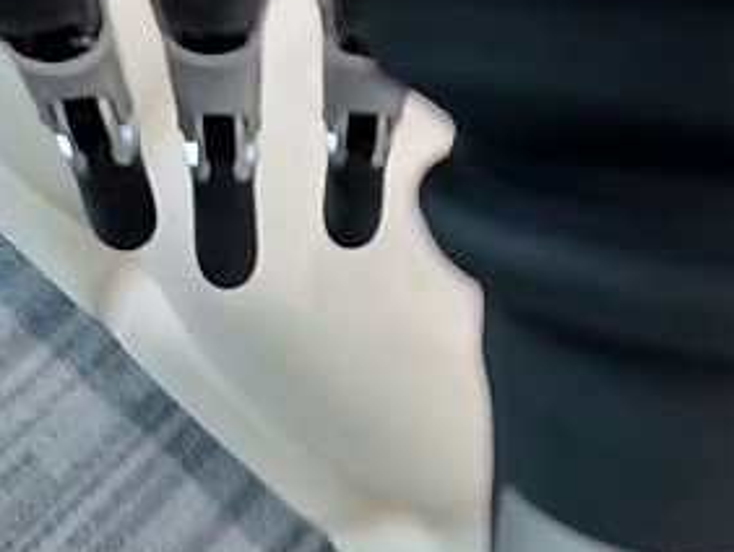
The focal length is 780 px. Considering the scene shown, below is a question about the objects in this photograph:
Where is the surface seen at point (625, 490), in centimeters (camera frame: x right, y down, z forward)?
(2.2, 1.8, 6.6)

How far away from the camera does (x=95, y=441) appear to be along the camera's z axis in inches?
24.12

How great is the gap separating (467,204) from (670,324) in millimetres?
19

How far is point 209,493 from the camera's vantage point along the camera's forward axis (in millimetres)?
628

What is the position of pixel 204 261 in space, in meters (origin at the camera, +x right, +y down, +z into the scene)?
(-0.037, -0.003, 0.178)

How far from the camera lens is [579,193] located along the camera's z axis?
6.1 cm

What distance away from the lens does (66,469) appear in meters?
0.597

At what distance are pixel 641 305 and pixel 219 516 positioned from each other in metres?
0.614

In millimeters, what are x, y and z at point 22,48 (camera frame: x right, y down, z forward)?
(-51, -33, 120)

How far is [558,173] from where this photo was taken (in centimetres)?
6.2

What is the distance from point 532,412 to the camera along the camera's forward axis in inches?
2.77

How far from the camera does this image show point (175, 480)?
62.3 centimetres

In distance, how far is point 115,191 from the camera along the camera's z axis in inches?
6.18

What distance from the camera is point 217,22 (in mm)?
114

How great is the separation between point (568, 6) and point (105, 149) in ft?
0.360
